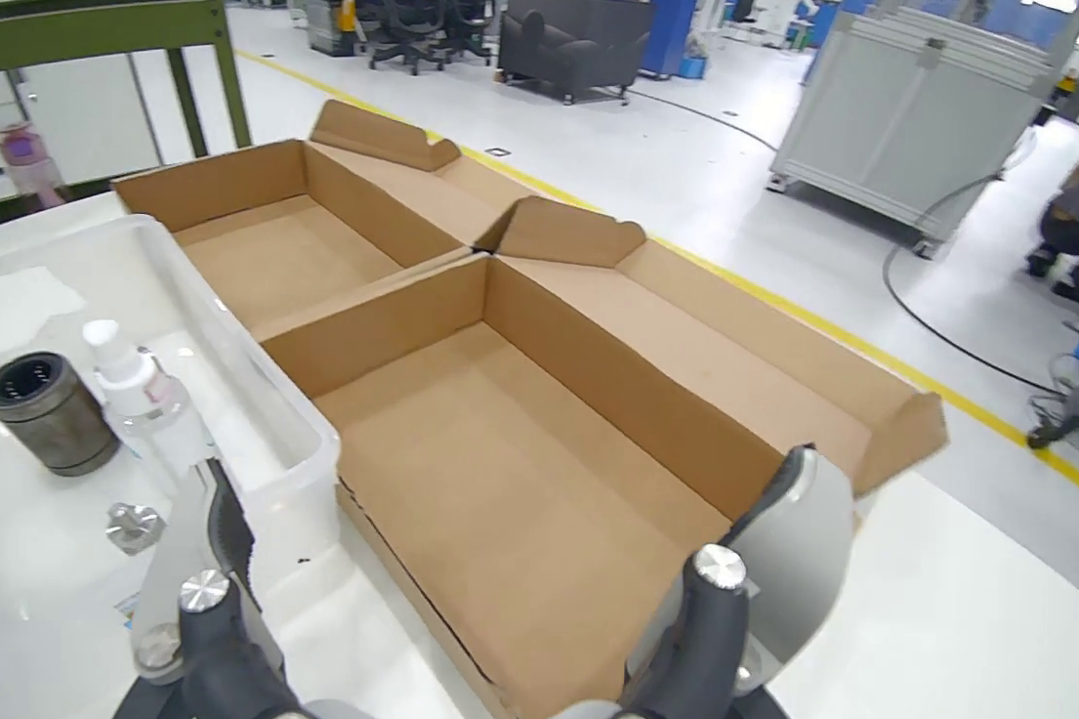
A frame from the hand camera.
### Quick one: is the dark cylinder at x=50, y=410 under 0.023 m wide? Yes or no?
No

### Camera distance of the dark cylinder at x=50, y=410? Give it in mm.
The dark cylinder at x=50, y=410 has a depth from the camera of 275 mm.

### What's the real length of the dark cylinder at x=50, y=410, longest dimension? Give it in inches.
The maximum extent of the dark cylinder at x=50, y=410 is roughly 3.3 in.

